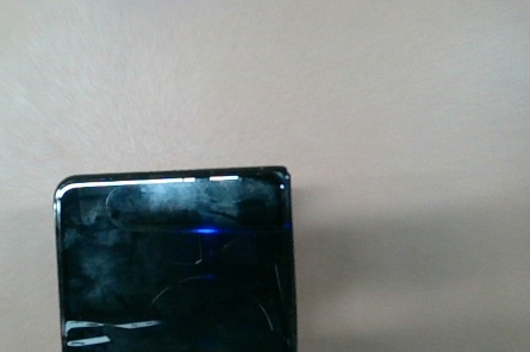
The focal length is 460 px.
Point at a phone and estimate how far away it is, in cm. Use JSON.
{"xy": [178, 269], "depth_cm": 15.2}
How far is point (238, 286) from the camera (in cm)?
15.1
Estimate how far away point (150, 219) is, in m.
0.151
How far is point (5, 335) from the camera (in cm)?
19.8
